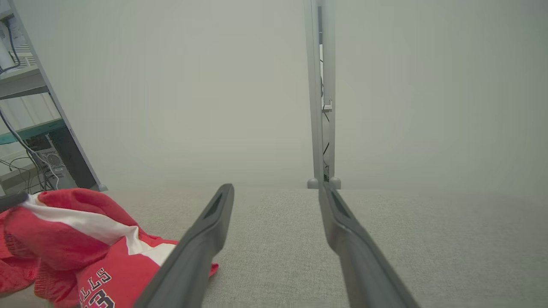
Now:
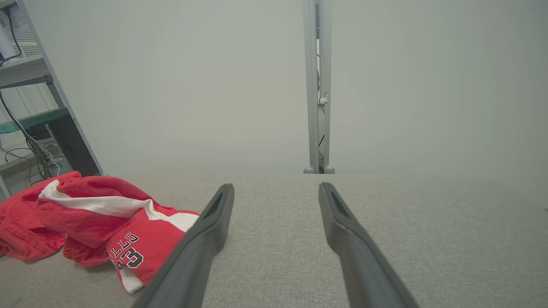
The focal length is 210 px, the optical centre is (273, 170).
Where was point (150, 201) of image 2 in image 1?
[135, 228]
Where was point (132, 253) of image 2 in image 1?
[101, 298]
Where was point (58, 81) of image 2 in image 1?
[54, 92]
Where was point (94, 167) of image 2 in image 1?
[91, 178]
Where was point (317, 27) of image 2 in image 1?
[320, 31]
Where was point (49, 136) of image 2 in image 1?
[50, 146]
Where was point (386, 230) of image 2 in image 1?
[405, 265]
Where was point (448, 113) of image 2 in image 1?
[463, 119]
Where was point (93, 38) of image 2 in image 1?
[87, 47]
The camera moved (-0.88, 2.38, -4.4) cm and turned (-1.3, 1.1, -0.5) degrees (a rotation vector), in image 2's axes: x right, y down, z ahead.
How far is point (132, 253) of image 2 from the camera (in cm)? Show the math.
In image 1: (101, 298)
Lens distortion: too large to triangulate
Estimated depth ≈ 24.3 cm
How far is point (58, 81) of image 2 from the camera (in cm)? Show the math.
In image 1: (54, 92)
Lens distortion: too large to triangulate
Estimated depth ≈ 78.7 cm
